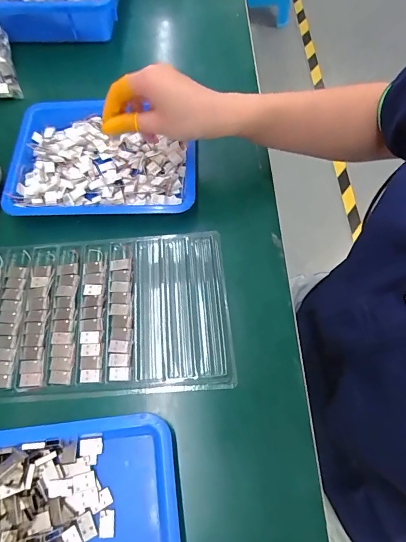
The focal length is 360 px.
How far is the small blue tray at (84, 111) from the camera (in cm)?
42.7
